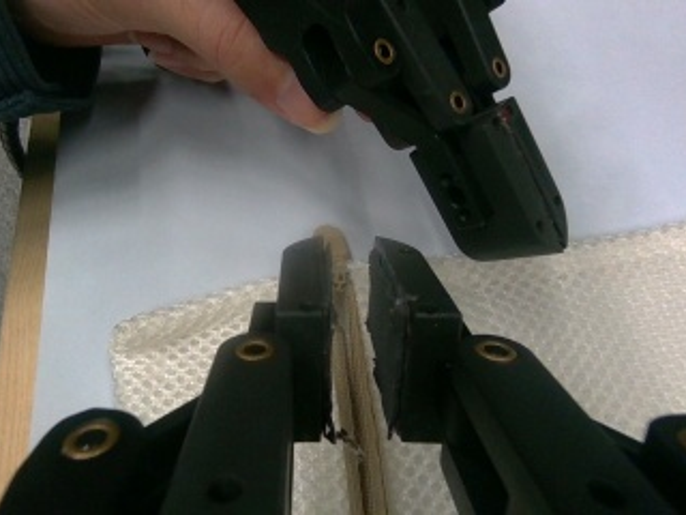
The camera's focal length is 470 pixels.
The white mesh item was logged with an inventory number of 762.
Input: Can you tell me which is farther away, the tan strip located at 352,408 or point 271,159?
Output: point 271,159
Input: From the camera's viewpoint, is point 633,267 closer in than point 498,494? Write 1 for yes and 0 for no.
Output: 0
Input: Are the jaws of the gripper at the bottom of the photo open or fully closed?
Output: The jaws are open, with a gap between them.
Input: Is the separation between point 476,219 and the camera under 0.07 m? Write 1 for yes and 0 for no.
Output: 0
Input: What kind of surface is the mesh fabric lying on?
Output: It is lying on a smooth, plain, whitish surface.
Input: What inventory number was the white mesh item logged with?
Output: The white mesh item was logged with inventory number 762.
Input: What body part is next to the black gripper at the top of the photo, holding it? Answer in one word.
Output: Hand
